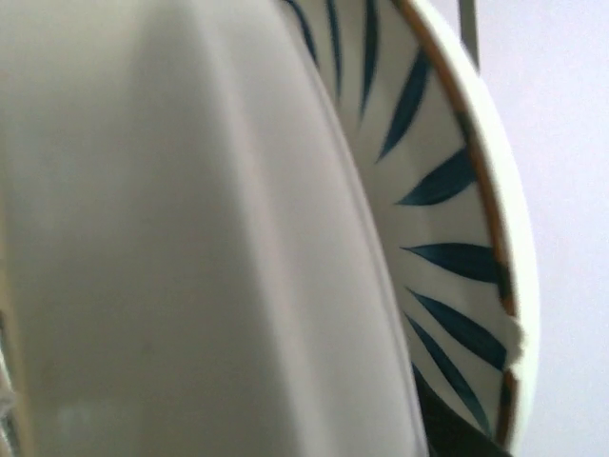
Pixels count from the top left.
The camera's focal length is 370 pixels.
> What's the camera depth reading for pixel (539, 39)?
About 30.5 cm.
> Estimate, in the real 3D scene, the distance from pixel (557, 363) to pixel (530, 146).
Somewhere around 23.2 cm.
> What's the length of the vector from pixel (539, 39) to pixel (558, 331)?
I get 28.0 cm.
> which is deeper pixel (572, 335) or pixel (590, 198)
Pixel (572, 335), it's more distant.
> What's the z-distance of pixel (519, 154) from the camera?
Close to 34.5 cm.
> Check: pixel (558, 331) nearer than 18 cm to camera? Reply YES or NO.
NO.
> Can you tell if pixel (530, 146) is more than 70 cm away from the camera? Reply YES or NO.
NO.
